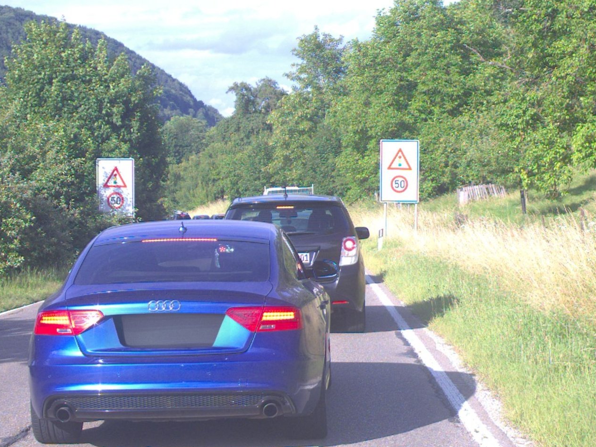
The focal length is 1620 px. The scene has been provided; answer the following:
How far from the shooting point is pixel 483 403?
1215 cm

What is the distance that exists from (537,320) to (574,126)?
1574 centimetres

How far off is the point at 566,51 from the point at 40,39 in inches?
1542

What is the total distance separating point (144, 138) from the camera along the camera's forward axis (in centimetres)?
6106

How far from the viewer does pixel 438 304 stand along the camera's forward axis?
22.5 meters

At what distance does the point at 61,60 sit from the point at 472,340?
45.2 meters

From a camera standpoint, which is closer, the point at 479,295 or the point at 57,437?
the point at 57,437

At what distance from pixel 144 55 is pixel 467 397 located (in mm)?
49983

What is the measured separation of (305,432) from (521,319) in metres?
6.96

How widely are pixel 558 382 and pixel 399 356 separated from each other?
3.53 m

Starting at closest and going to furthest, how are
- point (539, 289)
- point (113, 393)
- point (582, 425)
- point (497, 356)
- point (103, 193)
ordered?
point (113, 393)
point (582, 425)
point (497, 356)
point (539, 289)
point (103, 193)

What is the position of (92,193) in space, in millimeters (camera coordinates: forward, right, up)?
(54710, -6907, 991)

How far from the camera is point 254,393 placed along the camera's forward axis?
9059mm

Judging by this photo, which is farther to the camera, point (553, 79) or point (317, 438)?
point (553, 79)

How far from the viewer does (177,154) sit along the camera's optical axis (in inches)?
2453

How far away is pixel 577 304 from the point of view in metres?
16.8

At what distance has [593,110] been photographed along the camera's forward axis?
3004cm

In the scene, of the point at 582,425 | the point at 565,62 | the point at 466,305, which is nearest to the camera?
the point at 582,425

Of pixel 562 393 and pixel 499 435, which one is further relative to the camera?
pixel 562 393

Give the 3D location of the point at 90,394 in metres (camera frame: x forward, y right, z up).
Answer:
(9.14, -1.16, -0.95)

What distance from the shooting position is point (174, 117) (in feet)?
204

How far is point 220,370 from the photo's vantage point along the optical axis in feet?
29.8

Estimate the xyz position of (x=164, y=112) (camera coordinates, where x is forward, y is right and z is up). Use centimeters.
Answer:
(6188, -509, 421)
